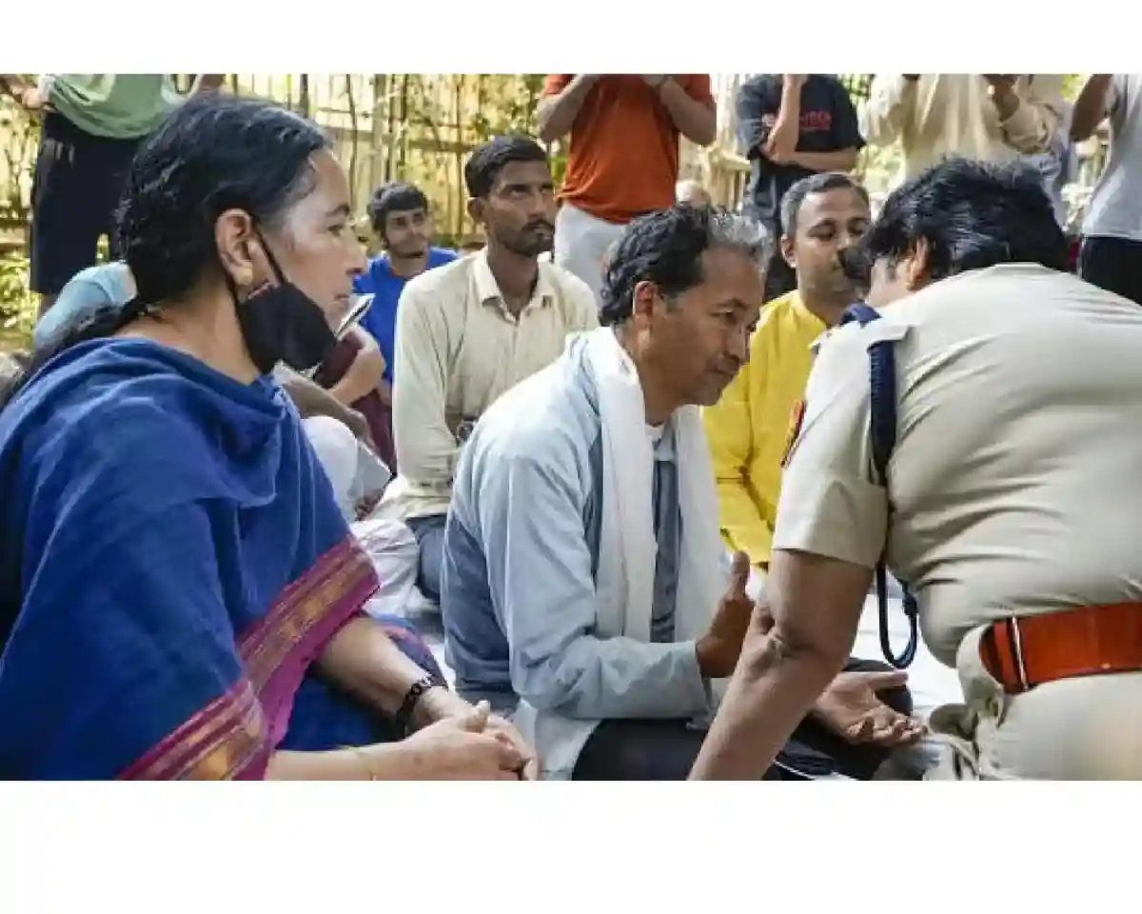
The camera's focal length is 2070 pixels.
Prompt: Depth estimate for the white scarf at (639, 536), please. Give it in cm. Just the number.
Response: 234.6

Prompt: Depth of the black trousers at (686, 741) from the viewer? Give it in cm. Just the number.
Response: 229.3

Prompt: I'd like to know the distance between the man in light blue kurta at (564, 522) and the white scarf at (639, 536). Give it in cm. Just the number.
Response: 8.8

